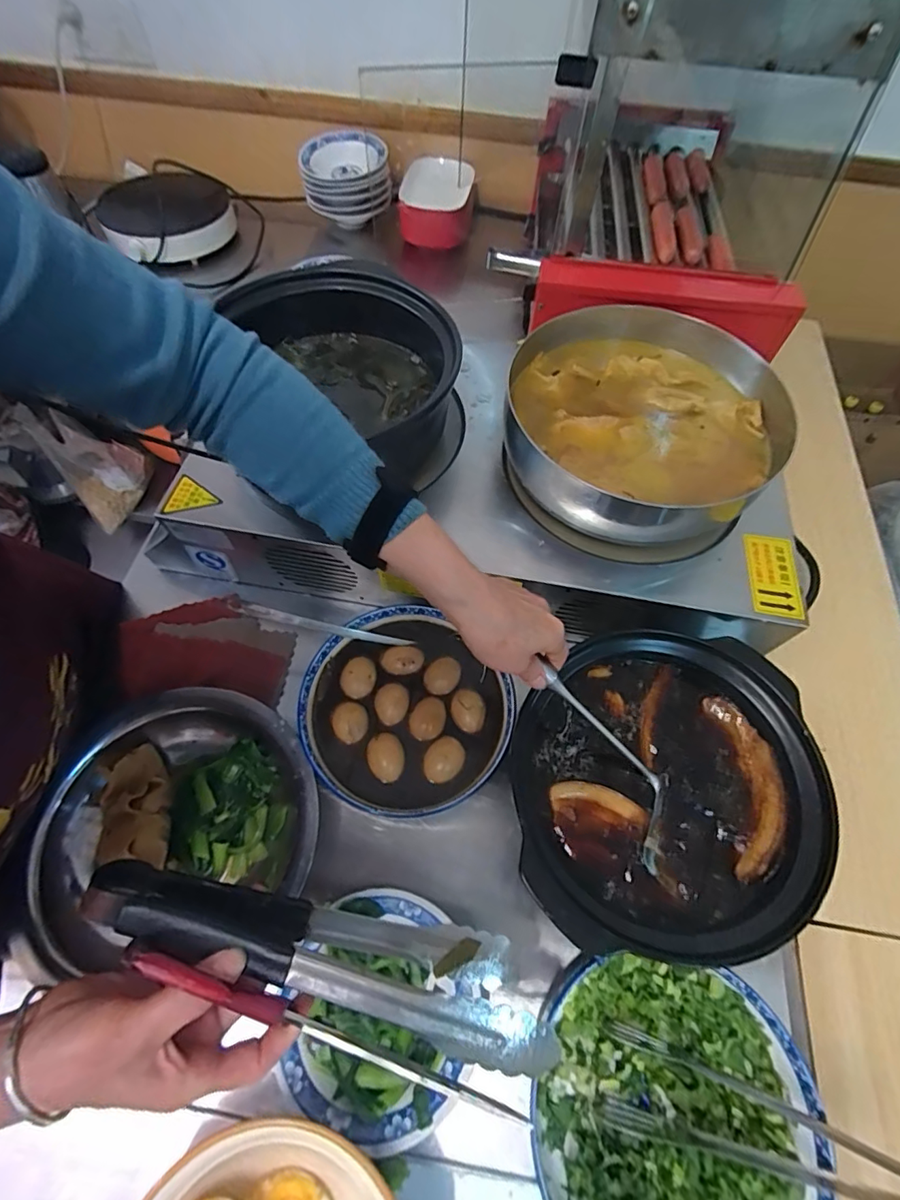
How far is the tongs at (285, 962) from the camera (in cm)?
32.3
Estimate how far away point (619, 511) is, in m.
0.52
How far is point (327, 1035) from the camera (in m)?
0.28
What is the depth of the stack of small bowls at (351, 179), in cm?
98.9
